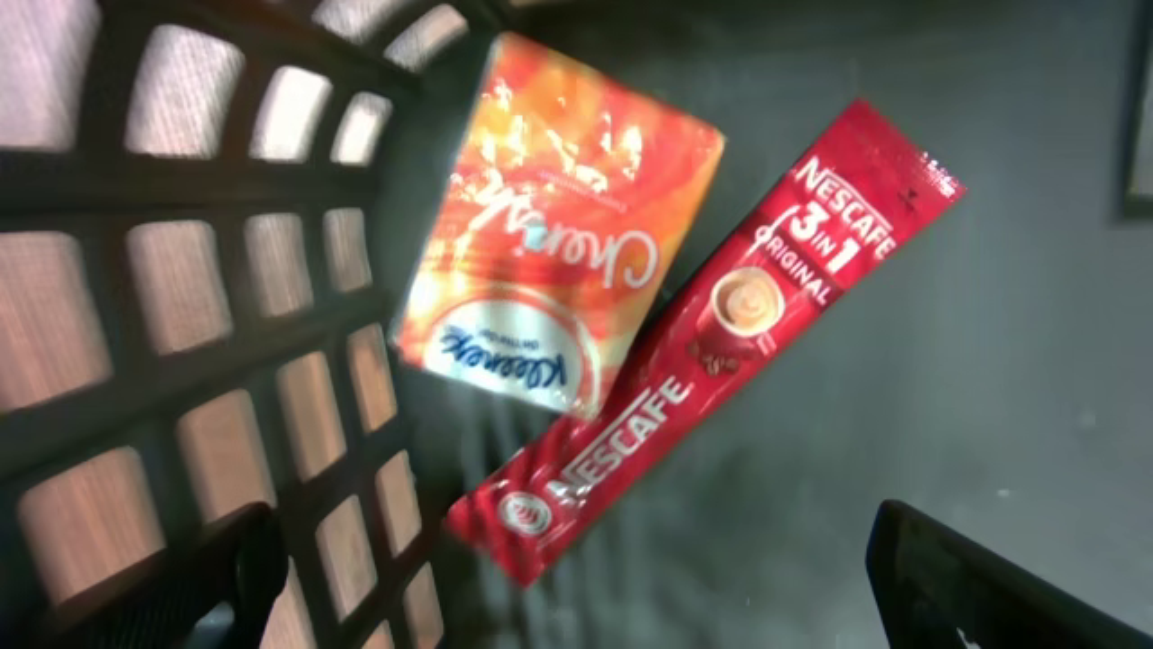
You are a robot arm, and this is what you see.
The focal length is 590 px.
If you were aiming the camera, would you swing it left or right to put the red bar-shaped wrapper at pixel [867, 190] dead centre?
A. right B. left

A

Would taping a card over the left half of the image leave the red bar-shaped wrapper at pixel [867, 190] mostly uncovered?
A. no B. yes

B

